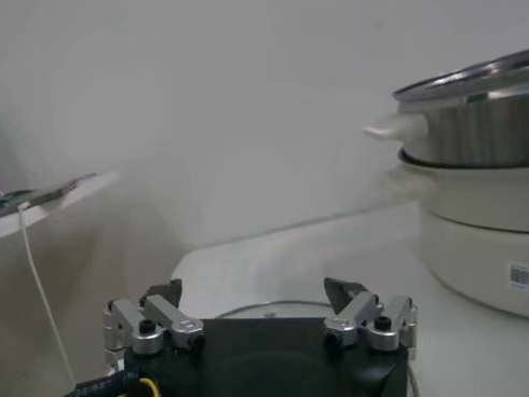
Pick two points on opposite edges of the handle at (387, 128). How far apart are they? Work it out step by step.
True size: about 6.3 cm
Endpoints: (365, 128), (428, 128)
Apparent size = 428 - 365 = 63 px
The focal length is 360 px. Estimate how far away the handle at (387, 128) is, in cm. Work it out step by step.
Depth = focal length * true size / apparent size = 360 * 6.3 / 63 = 36.0 cm
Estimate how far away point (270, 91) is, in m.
0.659
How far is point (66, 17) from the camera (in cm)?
66.9
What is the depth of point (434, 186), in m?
0.341
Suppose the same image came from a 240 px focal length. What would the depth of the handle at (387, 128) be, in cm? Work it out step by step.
Depth = focal length * true size / apparent size = 240 * 6.3 / 63 = 24.0 cm
